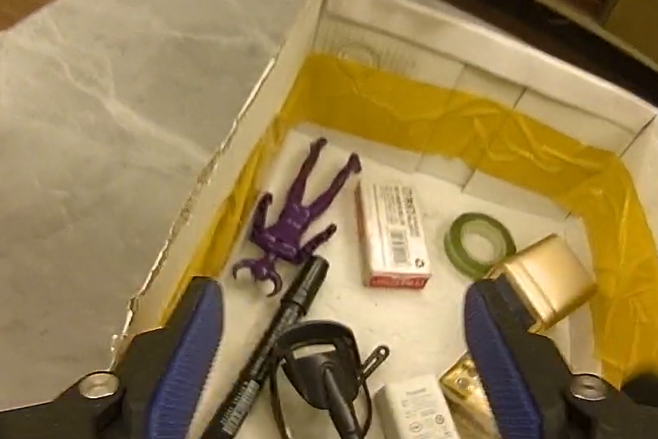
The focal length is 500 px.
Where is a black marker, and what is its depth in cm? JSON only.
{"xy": [241, 392], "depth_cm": 21.5}
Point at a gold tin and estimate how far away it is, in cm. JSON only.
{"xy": [550, 282], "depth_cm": 25.2}
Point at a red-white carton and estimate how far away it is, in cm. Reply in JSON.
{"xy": [395, 237], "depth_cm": 28.9}
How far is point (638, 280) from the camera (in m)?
0.249
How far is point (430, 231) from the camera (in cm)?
31.7
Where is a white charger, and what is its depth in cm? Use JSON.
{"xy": [424, 424], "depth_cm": 21.2}
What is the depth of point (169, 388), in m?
0.077
